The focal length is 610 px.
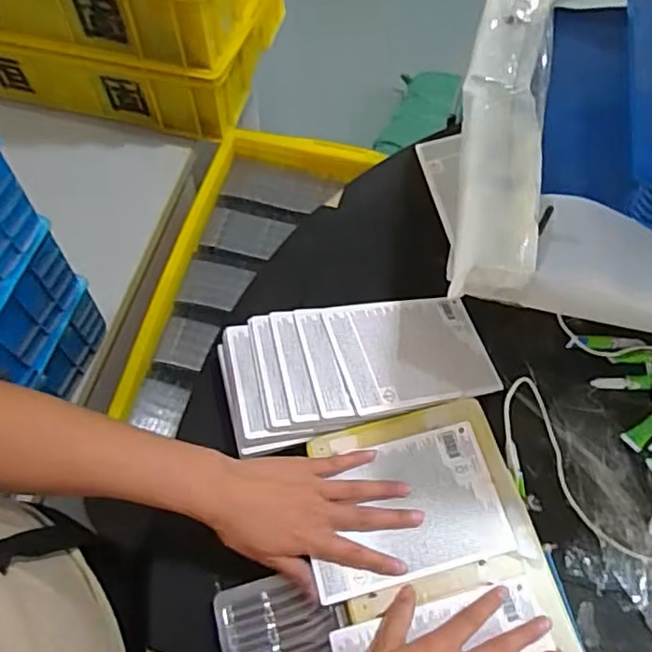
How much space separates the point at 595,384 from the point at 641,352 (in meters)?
0.060

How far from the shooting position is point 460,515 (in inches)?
20.52

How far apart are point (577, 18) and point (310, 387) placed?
1.520 ft

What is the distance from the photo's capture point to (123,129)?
40.76 inches

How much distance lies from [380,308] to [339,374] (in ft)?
0.300

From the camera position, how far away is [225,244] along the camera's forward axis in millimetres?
954

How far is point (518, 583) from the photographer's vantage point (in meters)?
0.494

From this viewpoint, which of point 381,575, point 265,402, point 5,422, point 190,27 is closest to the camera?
point 5,422

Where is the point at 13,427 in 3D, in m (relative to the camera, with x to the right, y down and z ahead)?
(-0.210, 0.068, 0.410)

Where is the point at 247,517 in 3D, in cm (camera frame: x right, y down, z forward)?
(-6.1, 14.9, 47.1)

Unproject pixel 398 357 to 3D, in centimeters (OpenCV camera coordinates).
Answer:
(7.0, 3.0, 59.1)

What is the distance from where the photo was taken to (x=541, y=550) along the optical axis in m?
0.507

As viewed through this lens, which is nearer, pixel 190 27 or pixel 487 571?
pixel 487 571

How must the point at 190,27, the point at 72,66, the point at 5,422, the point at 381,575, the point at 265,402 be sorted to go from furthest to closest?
the point at 72,66
the point at 190,27
the point at 265,402
the point at 381,575
the point at 5,422

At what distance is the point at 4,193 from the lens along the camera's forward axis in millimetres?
569

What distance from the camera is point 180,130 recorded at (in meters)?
1.012

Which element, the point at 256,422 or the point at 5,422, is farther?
the point at 256,422

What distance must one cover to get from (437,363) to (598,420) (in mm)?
167

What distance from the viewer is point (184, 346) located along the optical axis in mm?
874

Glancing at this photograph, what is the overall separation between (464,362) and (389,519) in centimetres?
18.5

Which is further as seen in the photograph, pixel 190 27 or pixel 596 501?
pixel 190 27

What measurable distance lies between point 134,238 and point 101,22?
0.308 meters

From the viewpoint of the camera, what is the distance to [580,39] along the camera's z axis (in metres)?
0.607
